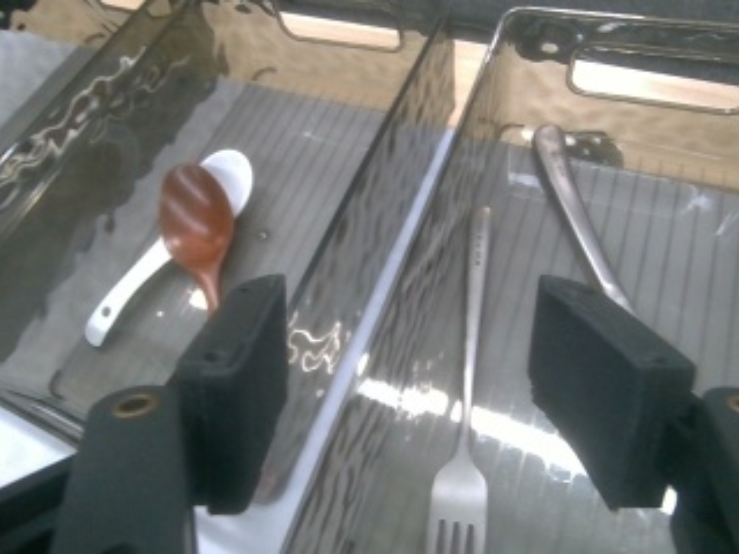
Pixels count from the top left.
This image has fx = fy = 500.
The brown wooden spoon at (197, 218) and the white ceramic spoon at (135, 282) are 5.2 cm apart.
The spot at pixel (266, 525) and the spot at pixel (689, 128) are 28.2 cm apart.
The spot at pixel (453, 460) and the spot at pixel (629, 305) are 10.9 cm apart.
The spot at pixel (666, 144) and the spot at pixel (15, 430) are 38.1 cm apart.
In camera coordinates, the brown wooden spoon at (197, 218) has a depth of 26.8 cm.
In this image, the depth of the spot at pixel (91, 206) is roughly 27.3 cm.
